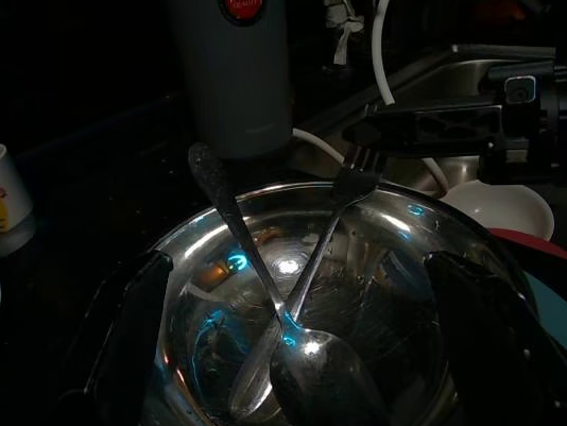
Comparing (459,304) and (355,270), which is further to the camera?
(355,270)

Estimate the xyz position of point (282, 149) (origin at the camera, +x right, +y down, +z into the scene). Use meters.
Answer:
(-0.001, -0.073, 0.490)

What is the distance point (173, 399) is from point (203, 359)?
0.084 feet

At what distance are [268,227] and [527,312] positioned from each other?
0.168 metres

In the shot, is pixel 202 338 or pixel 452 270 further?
pixel 202 338

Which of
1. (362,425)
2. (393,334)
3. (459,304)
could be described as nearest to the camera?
(459,304)

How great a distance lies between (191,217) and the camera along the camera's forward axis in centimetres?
22.5

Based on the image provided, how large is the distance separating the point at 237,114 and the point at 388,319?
1.024ft

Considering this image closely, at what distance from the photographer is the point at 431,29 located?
76.6 centimetres

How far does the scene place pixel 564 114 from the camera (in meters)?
0.182

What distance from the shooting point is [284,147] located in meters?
0.491

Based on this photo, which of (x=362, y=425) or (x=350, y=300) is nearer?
(x=362, y=425)

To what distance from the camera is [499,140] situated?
0.196m

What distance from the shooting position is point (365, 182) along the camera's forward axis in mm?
218

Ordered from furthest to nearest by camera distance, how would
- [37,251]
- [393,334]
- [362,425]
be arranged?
[37,251]
[393,334]
[362,425]

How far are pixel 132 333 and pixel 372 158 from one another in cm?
16.1

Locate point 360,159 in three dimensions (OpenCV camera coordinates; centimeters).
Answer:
(3.8, -2.7, 21.8)

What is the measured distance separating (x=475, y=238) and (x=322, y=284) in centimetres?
7.4

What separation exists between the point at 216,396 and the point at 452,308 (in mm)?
115

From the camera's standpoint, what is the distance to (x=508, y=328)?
75mm

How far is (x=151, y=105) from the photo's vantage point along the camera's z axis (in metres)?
0.516

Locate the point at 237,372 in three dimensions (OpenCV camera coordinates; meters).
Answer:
(-0.020, 0.067, 0.181)

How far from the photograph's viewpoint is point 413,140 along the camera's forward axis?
216 millimetres
